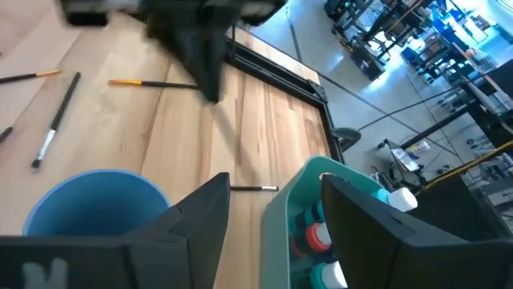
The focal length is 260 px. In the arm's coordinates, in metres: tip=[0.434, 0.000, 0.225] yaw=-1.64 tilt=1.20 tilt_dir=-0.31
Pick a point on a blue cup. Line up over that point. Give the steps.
Blue cup: pixel (107, 201)
Going straight down, the gripper lands: below the picture
Offset right in the picture ≈ -0.062 m
Offset up in the picture ≈ 0.049 m
Picture right, in the arm's axes = (cos(yaw), sin(yaw)) = (cos(-1.64), sin(-1.64)) = (-0.069, -0.998)
Picture up, in the arm's axes = (-sin(yaw), cos(yaw)) = (0.998, -0.069)
Move = offset right * picture right + offset up * picture up = -0.062 * (-0.069, -0.998) + 0.049 * (0.998, -0.069) = (0.053, 0.058) m
Goal = tip + move = (0.434, 0.000) + (0.053, 0.058) = (0.487, 0.058) m
Distance to move = sqrt(0.053^2 + 0.058^2) = 0.079 m
Lined up before moving (within 0.02 m)? 0.079 >= 0.02, so no
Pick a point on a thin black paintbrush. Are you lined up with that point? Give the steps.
Thin black paintbrush: pixel (58, 117)
Going straight down, the gripper lands: below the picture
Offset right in the picture ≈ -0.151 m
Offset up in the picture ≈ 0.171 m
Picture right, in the arm's axes = (cos(yaw), sin(yaw)) = (cos(-1.64), sin(-1.64)) = (-0.069, -0.998)
Picture up, in the arm's axes = (-sin(yaw), cos(yaw)) = (0.998, -0.069)
Move = offset right * picture right + offset up * picture up = -0.151 * (-0.069, -0.998) + 0.171 * (0.998, -0.069) = (0.181, 0.139) m
Goal = tip + move = (0.434, 0.000) + (0.181, 0.139) = (0.615, 0.139) m
Distance to move = sqrt(0.181^2 + 0.139^2) = 0.228 m
Lined up (within 0.02 m)? 0.228 >= 0.02, so no
